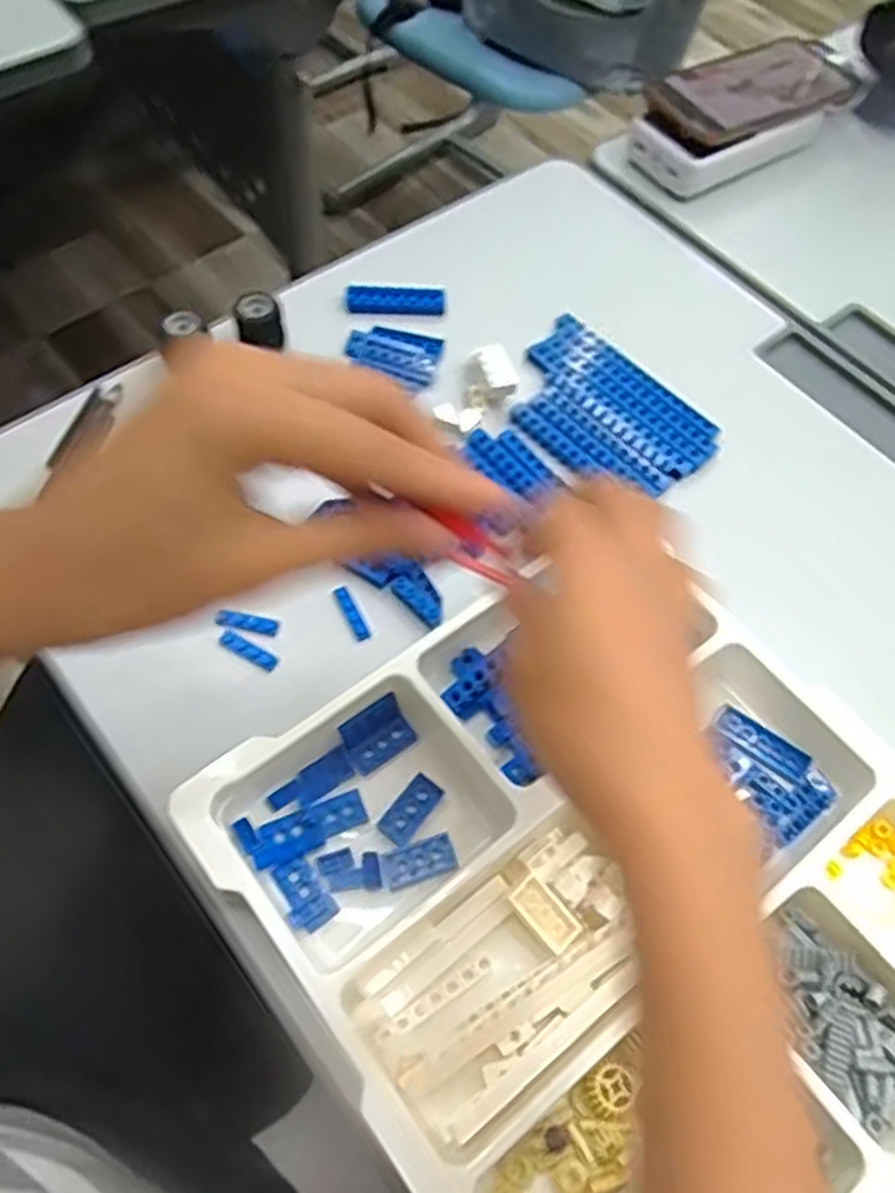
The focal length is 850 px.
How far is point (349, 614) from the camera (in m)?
0.437
